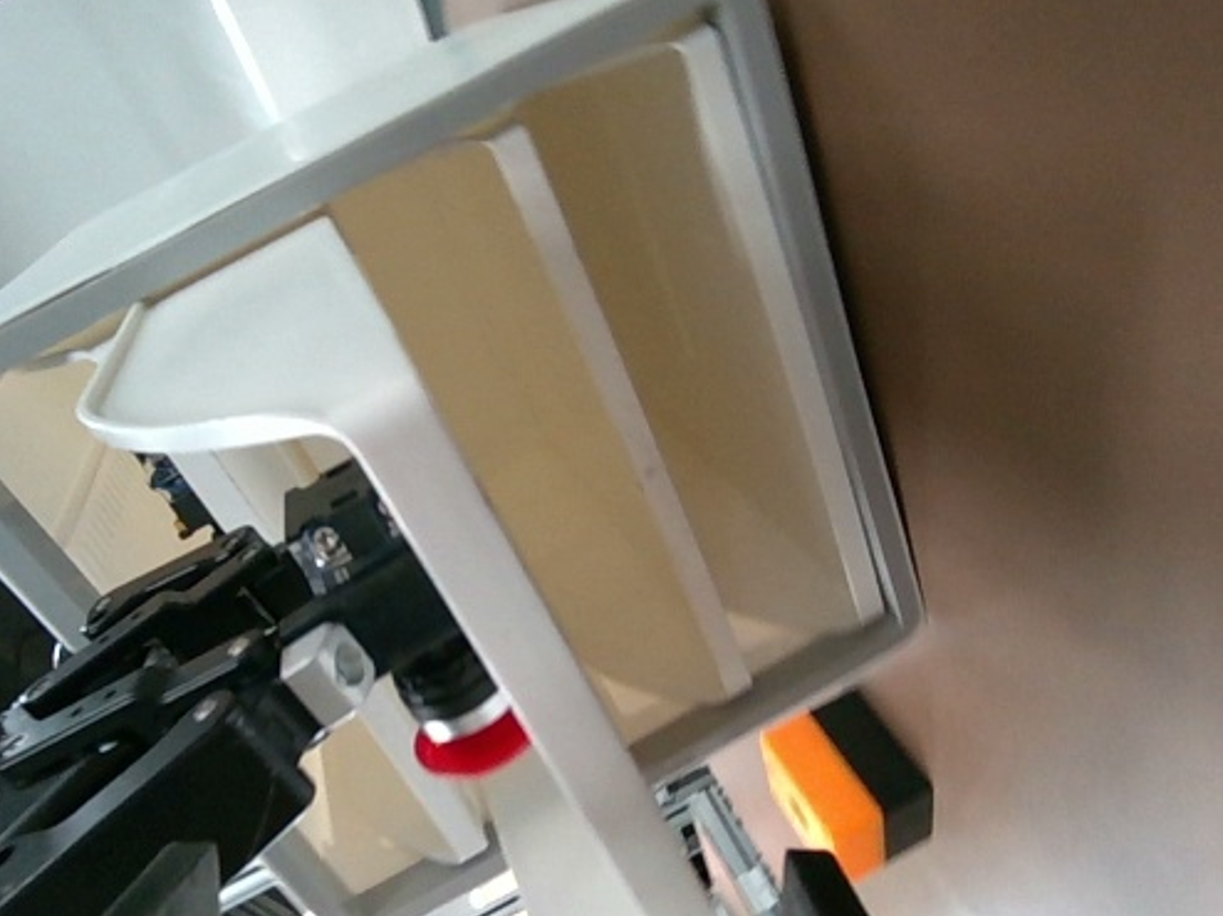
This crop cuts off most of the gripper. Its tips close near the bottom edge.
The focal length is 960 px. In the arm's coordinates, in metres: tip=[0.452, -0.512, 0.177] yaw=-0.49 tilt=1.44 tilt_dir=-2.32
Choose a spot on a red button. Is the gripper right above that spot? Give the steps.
Red button: at (471, 741)
Going straight down, the gripper lands: right of the picture
Gap right in the picture ≈ -0.031 m
Gap up in the picture ≈ -0.129 m
Picture right, in the arm's axes = (cos(yaw), sin(yaw)) = (cos(-0.49), sin(-0.49)) = (0.882, -0.471)
Picture up, in the arm's axes = (-sin(yaw), cos(yaw)) = (0.471, 0.882)
Move = gap right × picture right + gap up × picture up = -0.031 × (0.882, -0.471) + (-0.129) × (0.471, 0.882) = (-0.088, -0.099) m
Target = tip + move = (0.452, -0.512) + (-0.088, -0.099) = (0.364, -0.611) m
Distance to move = √((-0.088)² + (-0.099)²) = 0.132 m
Lined up (within 0.02 m)? 0.132 ≥ 0.02, so no
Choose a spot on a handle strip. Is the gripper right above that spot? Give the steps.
Handle strip: at (503, 677)
Going straight down, the gripper lands: right of the picture
Gap right in the picture ≈ -0.036 m
Gap up in the picture ≈ -0.030 m
Picture right, in the arm's axes = (cos(yaw), sin(yaw)) = (cos(-0.49), sin(-0.49)) = (0.882, -0.471)
Picture up, in the arm's axes = (-sin(yaw), cos(yaw)) = (0.471, 0.882)
Move = gap right × picture right + gap up × picture up = -0.036 × (0.882, -0.471) + (-0.030) × (0.471, 0.882) = (-0.046, -0.010) m
Target = tip + move = (0.452, -0.512) + (-0.046, -0.010) = (0.406, -0.522) m
Distance to move = √((-0.046)² + (-0.010)²) = 0.047 m
Lined up (within 0.02 m)? 0.047 ≥ 0.02, so no
